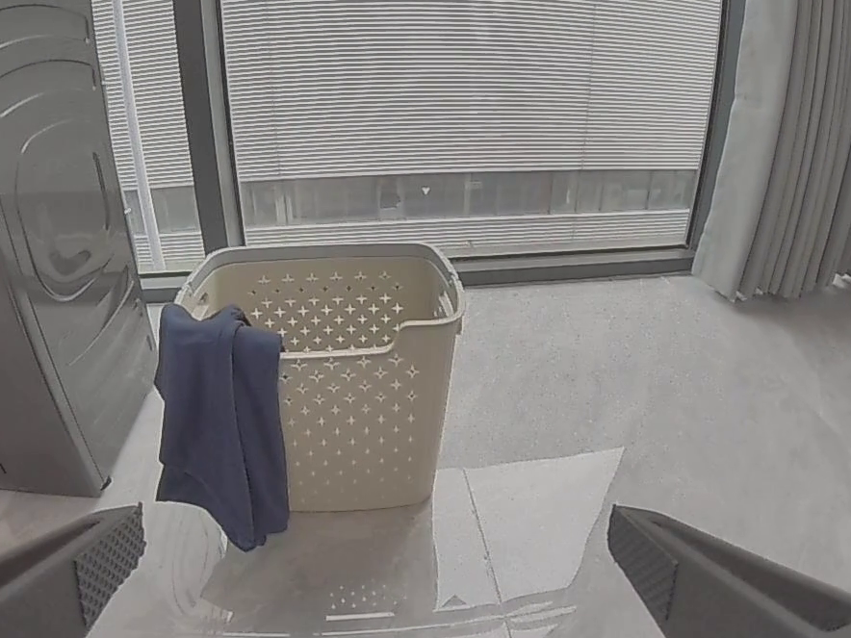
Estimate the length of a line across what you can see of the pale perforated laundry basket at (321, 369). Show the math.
True span ≈ 41.8 cm
Opposite edges: (317, 245), (327, 510)
Span in pixels = √((327 - 317)² + (510 - 245)²) = 265 px
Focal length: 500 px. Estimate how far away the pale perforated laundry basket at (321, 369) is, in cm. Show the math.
Distance = focal length · true span / span in pixels = 500 · 41.8 / 265 = 78.9 cm
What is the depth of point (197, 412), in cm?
56.6
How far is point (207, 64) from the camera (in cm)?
105.5
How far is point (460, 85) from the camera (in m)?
1.260
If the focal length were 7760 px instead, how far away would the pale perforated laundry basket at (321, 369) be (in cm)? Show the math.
Distance = focal length · true span / span in pixels = 7760 · 41.8 / 265 = 1224.0 cm
